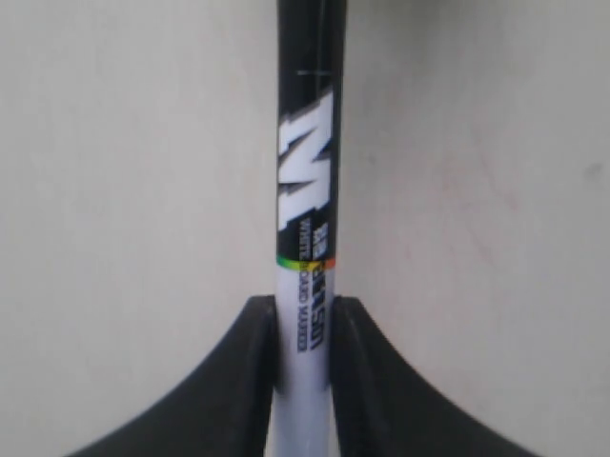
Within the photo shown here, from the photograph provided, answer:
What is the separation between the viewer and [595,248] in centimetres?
11.8

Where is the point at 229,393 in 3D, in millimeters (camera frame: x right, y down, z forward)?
(-12, 29, 74)

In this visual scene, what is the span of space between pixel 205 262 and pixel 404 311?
0.078 meters

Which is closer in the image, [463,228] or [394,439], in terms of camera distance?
[394,439]

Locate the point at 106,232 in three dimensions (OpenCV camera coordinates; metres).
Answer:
(-0.085, 0.011, 0.204)

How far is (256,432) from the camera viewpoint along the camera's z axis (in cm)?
7.9

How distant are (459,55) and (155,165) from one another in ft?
0.375

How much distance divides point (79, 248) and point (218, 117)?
0.347 feet

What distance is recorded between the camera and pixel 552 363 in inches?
5.20

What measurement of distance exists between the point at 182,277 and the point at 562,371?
135 millimetres

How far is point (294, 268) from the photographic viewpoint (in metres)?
0.097

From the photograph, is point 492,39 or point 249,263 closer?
point 492,39

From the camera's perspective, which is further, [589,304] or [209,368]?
[589,304]

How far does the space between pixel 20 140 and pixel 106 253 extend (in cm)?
6.4

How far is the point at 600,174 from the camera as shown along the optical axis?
0.113m

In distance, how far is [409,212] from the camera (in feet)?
0.451

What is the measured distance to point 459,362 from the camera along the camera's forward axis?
14.5 centimetres

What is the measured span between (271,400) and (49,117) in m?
0.159

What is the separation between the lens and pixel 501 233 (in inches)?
5.02

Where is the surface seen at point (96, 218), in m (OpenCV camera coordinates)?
(-0.089, 0.005, 0.204)

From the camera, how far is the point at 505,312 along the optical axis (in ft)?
0.438

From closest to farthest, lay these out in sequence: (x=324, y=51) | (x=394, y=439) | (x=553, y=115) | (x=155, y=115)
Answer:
(x=394, y=439), (x=324, y=51), (x=553, y=115), (x=155, y=115)

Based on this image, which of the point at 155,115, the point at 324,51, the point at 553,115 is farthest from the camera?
the point at 155,115
